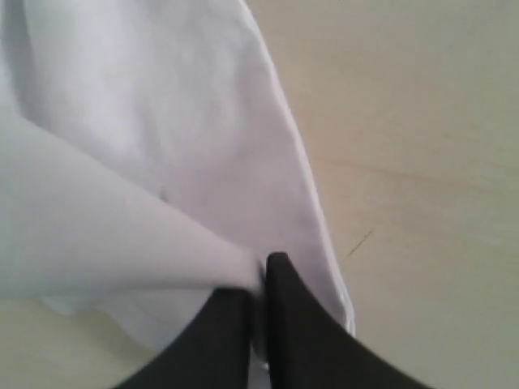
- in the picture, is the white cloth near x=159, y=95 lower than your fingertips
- no
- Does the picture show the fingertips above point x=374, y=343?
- yes
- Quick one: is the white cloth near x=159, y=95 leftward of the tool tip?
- yes
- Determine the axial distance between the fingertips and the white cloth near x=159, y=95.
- 53mm
